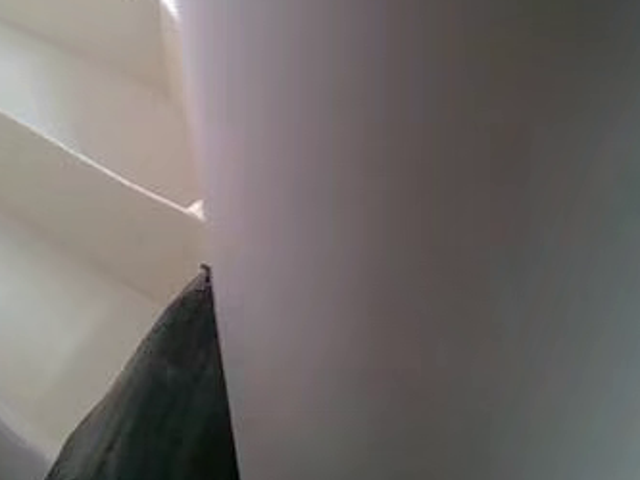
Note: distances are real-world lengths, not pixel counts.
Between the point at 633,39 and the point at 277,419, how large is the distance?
0.114ft

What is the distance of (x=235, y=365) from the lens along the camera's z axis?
0.192 ft

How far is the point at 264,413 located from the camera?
57 millimetres

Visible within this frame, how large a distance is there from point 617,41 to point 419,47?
1.1 centimetres

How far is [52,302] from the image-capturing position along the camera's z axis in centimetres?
16.9

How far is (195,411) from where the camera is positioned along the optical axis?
6.2cm

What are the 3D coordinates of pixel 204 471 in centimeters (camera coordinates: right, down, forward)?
(-0.9, 1.7, 5.9)

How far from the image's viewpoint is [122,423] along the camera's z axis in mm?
63

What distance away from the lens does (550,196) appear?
4.6 cm

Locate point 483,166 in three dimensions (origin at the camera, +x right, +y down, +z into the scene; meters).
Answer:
(0.010, -0.004, 0.046)

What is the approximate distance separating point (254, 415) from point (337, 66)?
0.088 feet

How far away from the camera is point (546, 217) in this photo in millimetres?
47

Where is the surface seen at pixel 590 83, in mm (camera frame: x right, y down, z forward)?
(15, -9, 42)

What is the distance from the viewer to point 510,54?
4.2 centimetres

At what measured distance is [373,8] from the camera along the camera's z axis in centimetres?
4.4
